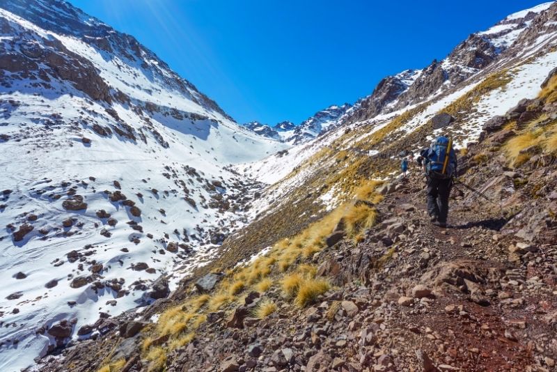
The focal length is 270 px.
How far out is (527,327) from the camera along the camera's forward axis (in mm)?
3311

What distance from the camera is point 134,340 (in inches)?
344

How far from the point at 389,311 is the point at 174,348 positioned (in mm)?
5636

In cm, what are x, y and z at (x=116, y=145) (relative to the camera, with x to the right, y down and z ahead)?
(-2361, -594, 3912)

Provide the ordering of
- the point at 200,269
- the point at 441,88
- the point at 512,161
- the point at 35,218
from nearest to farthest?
the point at 512,161 < the point at 200,269 < the point at 35,218 < the point at 441,88

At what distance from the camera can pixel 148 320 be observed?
438 inches

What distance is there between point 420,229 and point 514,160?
3805 mm

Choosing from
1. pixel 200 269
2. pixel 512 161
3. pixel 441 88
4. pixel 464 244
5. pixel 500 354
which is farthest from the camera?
pixel 441 88

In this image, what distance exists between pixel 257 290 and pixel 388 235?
12.7 feet

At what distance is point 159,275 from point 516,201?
20228 mm

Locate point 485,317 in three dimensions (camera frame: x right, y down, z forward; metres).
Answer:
(2.79, 1.77, 3.62)

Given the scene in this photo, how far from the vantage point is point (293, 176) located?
39.5m

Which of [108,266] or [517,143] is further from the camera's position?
[108,266]

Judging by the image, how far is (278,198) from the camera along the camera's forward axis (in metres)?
30.6

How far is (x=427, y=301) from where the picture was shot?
13.4 ft

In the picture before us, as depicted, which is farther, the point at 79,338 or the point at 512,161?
the point at 79,338

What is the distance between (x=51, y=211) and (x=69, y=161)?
914cm

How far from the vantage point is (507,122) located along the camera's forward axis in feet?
35.9

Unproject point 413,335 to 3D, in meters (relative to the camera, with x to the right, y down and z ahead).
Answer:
(1.79, 1.97, 3.54)

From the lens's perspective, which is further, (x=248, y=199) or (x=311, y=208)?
(x=248, y=199)

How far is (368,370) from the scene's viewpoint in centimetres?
343

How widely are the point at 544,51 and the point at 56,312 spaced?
4088 cm

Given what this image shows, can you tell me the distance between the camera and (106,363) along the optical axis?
8508 mm
